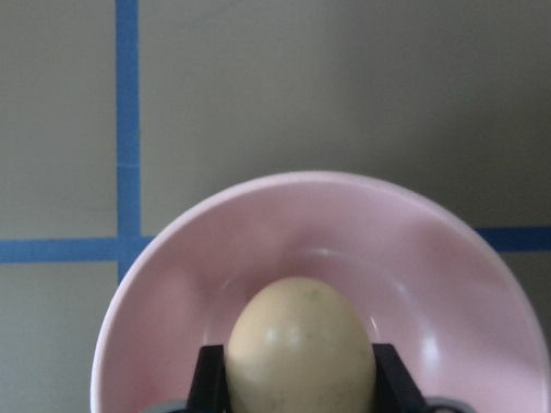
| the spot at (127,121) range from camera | 8.3 in. |
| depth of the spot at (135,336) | 6.8 in. |
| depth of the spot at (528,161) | 8.1 in. |
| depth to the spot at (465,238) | 6.5 in. |
